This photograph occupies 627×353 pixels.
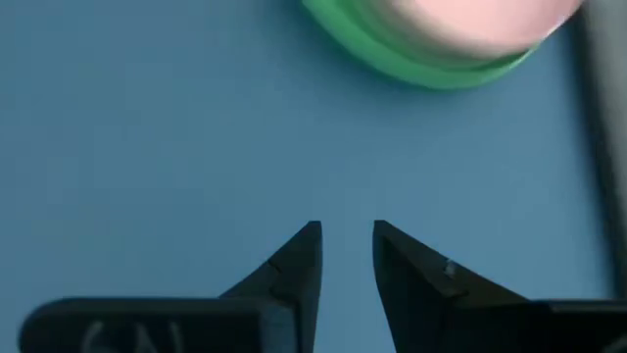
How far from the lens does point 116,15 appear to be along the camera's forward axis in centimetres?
20.4

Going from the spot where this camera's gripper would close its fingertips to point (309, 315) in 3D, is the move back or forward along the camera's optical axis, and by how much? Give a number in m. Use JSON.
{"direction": "back", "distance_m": 0.037}

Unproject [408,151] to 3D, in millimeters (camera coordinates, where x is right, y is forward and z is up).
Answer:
(76, 259, 22)

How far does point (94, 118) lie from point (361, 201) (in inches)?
7.50

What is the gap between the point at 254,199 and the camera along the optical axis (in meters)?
0.224

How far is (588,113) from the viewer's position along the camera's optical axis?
30.6cm

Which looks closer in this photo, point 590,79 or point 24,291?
point 24,291

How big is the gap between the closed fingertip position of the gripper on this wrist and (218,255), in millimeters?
136

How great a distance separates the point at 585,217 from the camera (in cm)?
30.9

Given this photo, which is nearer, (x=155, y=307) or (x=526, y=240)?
(x=155, y=307)

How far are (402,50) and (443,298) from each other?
19.4 centimetres

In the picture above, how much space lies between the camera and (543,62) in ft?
0.989

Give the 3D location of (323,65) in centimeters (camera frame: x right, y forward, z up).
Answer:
(0.7, 24.1, 8.6)

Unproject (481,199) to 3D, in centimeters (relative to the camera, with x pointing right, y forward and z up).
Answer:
(14.6, 27.7, -1.8)

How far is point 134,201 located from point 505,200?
29.9 centimetres

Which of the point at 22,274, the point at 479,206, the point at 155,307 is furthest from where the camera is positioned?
the point at 479,206

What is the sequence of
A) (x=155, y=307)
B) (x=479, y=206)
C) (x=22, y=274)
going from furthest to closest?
1. (x=479, y=206)
2. (x=22, y=274)
3. (x=155, y=307)

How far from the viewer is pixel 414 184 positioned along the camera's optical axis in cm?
25.9

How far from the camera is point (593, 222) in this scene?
0.310 meters

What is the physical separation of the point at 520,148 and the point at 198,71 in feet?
0.931

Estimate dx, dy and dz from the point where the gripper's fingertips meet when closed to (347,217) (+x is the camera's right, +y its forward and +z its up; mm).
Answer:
(14, 133, -11)

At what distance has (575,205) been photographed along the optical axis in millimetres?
306

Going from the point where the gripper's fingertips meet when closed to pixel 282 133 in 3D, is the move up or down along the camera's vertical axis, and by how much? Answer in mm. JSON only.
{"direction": "up", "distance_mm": 51}

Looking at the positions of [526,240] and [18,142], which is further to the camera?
[526,240]

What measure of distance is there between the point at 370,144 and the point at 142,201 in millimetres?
167

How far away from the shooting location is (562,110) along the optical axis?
306 mm

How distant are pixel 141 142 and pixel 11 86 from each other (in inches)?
3.03
